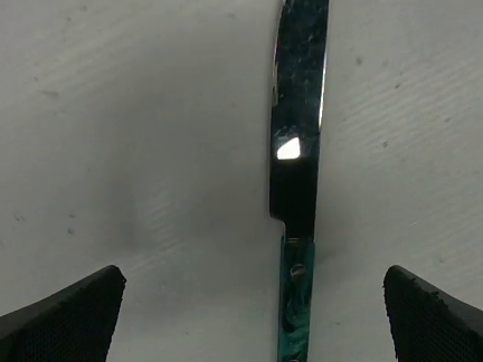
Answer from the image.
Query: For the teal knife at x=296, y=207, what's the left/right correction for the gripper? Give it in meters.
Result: right by 0.018 meters
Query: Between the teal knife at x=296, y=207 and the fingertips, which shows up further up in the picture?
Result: the teal knife at x=296, y=207
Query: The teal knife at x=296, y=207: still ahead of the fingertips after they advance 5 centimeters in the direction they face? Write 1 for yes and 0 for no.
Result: 0
